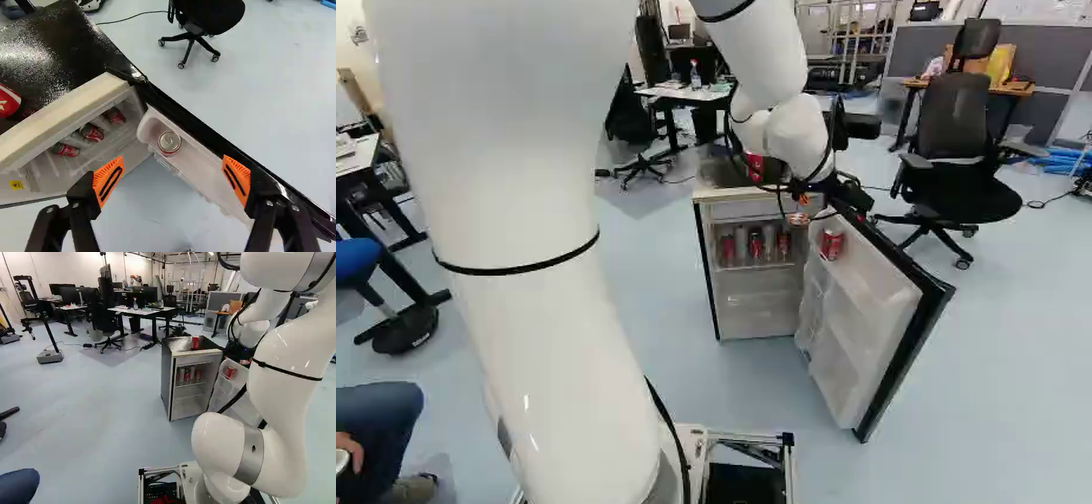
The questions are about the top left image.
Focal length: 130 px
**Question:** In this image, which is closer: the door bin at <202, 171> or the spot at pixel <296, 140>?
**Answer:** The door bin at <202, 171>.

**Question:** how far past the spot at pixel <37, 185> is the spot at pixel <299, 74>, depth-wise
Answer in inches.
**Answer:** 37.9 inches.

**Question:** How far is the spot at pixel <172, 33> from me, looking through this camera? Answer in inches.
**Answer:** 57.8 inches.

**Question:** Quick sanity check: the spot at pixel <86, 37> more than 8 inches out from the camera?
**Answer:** Yes.

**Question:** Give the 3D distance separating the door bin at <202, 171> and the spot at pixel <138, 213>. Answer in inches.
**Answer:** 29.4 inches.

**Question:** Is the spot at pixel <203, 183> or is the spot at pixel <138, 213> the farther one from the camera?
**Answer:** The spot at pixel <138, 213>.

